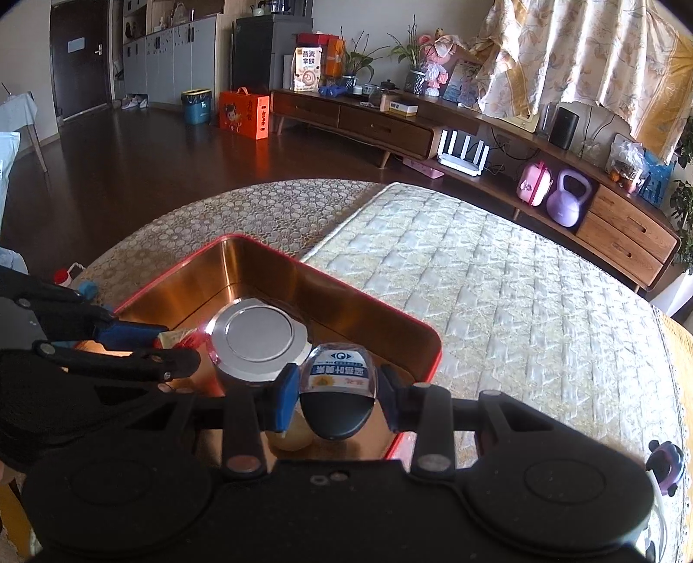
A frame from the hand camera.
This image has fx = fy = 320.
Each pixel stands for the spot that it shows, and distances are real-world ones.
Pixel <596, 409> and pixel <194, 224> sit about 48 cm from each other.
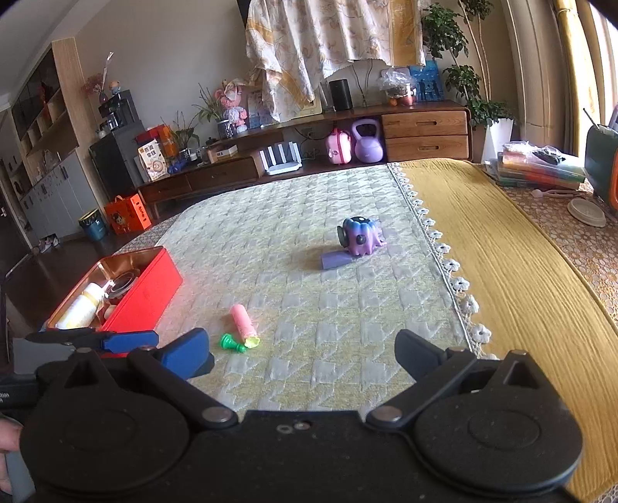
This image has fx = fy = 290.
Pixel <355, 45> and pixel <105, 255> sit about 242 cm from each other.
